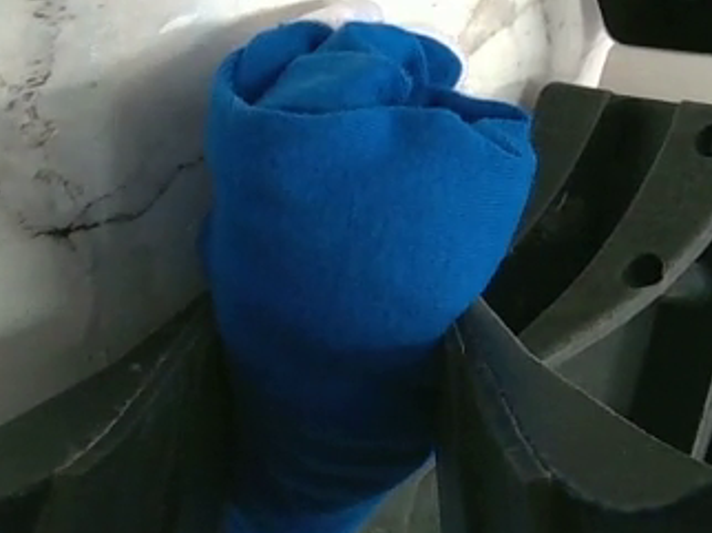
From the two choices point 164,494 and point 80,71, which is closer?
point 164,494

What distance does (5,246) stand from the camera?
116 mm

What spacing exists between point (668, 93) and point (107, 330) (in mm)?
155

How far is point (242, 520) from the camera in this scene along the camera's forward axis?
137 millimetres

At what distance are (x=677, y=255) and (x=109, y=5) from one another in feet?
0.385

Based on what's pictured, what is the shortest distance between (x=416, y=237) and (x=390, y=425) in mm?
30

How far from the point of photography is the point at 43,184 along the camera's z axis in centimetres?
11.7

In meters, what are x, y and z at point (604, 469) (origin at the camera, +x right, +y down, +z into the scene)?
(0.021, 0.017, 0.073)

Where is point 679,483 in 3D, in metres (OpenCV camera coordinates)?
(0.025, 0.017, 0.069)

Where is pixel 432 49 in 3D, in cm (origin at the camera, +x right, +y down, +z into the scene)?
(1.2, -3.4, 13.2)

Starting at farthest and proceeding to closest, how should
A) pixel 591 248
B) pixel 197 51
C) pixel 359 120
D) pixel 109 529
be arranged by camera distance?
pixel 591 248
pixel 197 51
pixel 359 120
pixel 109 529

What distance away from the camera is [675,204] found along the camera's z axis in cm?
17.6

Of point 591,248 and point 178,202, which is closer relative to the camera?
point 178,202

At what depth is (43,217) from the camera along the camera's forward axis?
11.9 cm

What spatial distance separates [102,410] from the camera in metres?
0.091

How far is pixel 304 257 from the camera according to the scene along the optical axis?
0.112 m

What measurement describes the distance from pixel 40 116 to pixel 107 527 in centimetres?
6.0

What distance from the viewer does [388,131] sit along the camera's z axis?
11.0 centimetres

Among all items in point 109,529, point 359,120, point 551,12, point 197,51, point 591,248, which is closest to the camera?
point 109,529

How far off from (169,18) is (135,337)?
0.051m

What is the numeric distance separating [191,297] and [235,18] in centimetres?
4.7

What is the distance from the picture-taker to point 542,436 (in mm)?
82

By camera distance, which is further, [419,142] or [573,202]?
[573,202]
